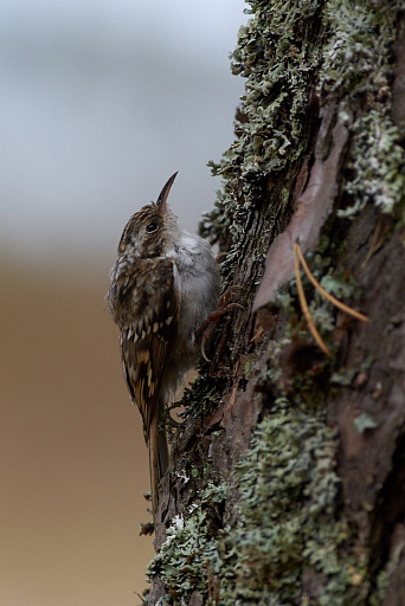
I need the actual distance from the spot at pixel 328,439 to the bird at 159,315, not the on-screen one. 13.7 centimetres
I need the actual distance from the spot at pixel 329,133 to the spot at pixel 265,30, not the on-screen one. 5.9 centimetres
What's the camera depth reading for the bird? 37.3 centimetres
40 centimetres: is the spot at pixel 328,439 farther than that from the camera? no
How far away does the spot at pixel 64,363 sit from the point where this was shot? 53.5 centimetres
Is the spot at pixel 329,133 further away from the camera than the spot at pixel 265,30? no
